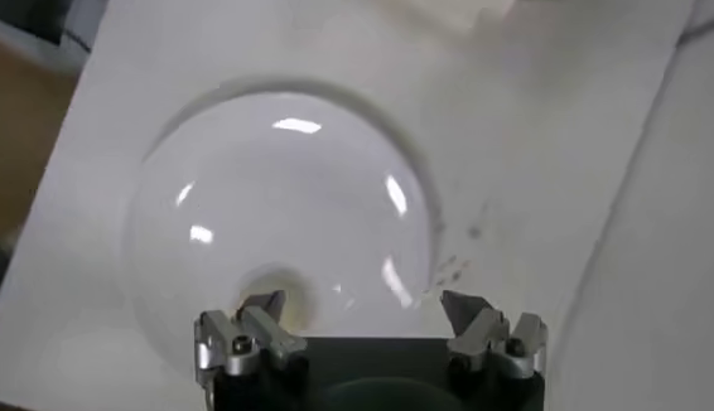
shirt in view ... No
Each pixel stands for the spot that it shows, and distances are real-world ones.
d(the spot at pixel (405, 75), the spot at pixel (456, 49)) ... 6 cm
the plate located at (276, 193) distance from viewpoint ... 43 cm
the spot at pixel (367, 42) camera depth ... 43 cm
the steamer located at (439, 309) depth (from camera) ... Not visible
